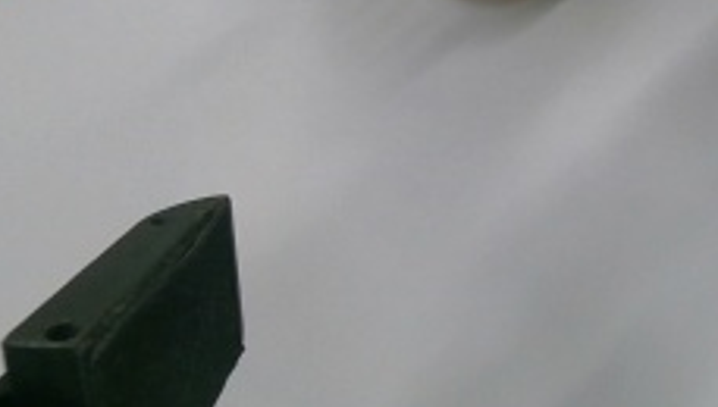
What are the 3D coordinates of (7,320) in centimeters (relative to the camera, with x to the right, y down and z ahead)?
(-12.0, 4.0, 25.0)

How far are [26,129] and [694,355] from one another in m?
0.277

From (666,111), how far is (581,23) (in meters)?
0.053

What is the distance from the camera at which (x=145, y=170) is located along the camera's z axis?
0.894ft

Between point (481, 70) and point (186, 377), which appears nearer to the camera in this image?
point (186, 377)

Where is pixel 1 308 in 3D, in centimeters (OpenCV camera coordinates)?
(-12.4, 3.7, 25.4)

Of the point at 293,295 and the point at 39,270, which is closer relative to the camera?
the point at 293,295

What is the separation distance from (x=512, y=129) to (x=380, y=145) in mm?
47

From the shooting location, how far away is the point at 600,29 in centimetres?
24.4

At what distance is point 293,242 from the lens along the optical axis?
232 mm

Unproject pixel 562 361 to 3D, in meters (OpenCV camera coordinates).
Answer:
(0.056, 0.043, 0.181)

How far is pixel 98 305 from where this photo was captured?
7.3 cm

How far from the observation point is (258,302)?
8.77 inches

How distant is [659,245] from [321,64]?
0.151m

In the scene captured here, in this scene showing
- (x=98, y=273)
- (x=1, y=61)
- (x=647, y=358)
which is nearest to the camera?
(x=98, y=273)

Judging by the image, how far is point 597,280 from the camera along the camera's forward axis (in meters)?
0.191

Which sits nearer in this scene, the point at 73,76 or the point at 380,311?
the point at 380,311

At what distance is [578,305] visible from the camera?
18.9 cm

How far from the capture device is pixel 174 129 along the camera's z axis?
0.281 metres

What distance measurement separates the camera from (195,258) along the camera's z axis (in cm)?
8.8

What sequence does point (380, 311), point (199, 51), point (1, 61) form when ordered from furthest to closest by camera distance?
1. point (1, 61)
2. point (199, 51)
3. point (380, 311)

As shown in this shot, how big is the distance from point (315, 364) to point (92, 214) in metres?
0.116
